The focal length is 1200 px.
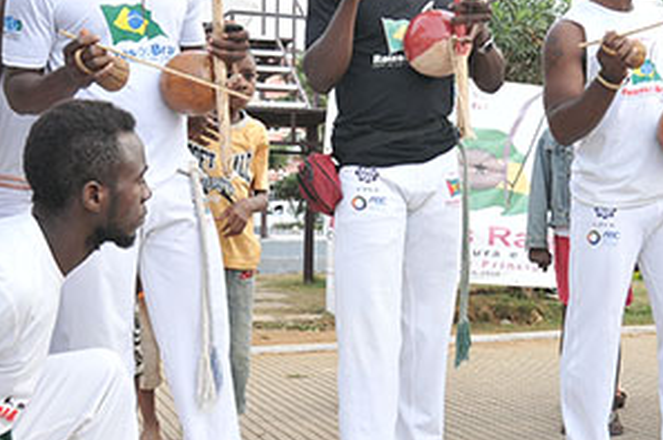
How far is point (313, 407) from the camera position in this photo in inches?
275

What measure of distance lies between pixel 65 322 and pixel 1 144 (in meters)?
0.86

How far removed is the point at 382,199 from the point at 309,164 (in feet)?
0.97

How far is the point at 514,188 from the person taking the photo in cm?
1321

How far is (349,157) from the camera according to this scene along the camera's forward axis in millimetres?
4412

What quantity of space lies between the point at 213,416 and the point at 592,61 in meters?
2.12

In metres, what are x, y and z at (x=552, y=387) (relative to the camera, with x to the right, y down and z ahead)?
(1.43, 1.08, 7.70)

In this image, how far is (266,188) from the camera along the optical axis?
6611 mm

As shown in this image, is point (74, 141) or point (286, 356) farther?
point (286, 356)

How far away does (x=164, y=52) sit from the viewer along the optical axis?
408cm

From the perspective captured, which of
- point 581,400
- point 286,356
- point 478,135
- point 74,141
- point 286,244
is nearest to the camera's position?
point 74,141

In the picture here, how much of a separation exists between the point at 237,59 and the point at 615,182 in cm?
170

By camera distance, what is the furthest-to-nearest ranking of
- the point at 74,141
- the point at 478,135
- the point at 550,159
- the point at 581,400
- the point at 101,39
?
the point at 478,135 > the point at 550,159 > the point at 581,400 > the point at 101,39 > the point at 74,141

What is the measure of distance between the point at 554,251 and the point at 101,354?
15.8 feet

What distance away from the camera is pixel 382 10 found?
14.3ft

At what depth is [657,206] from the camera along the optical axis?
479 centimetres

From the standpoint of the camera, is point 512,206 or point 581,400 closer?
point 581,400

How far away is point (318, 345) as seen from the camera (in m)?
9.67

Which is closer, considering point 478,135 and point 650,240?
point 650,240

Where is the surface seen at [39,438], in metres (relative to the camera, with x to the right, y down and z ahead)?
(-0.75, 0.56, 3.21)

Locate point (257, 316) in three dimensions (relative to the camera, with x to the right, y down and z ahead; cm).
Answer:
(-79, 104, 1320)

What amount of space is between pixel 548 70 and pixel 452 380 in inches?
143

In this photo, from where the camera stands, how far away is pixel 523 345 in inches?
394
